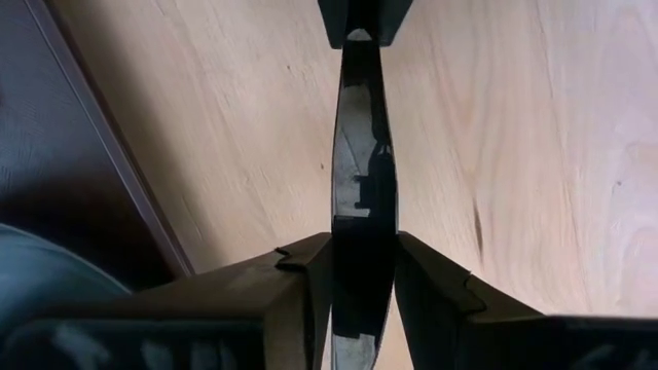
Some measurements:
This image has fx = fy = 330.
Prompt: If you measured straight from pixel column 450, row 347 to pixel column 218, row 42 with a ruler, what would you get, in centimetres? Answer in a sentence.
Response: Pixel column 450, row 347 and pixel column 218, row 42 sit about 15.2 centimeters from each other.

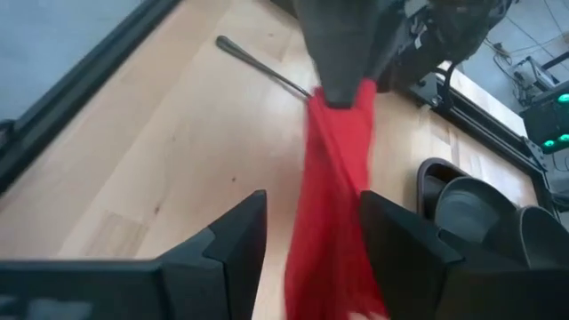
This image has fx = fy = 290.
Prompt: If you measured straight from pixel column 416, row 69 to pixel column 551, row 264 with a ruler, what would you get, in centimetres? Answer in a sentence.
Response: Pixel column 416, row 69 and pixel column 551, row 264 sit about 32.8 centimeters from each other.

